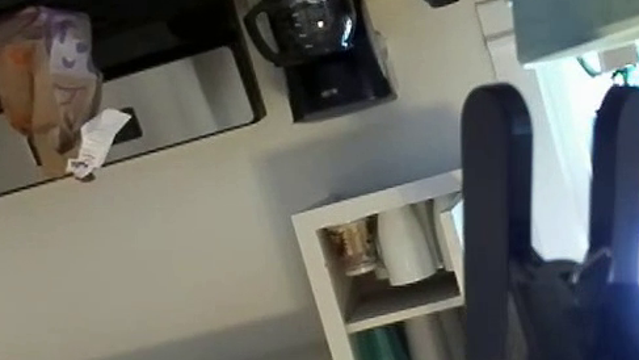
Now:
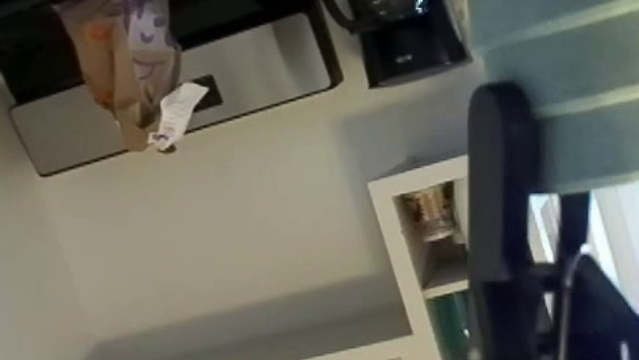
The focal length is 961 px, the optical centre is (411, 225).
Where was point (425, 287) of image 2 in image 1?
[348, 321]
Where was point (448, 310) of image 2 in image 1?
[370, 345]
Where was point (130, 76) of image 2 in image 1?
[50, 101]
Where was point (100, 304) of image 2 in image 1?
[6, 343]
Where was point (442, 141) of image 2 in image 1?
[364, 178]
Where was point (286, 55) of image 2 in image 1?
[208, 89]
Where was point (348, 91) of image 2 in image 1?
[271, 126]
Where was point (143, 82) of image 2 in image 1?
[63, 107]
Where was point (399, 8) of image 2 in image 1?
[325, 42]
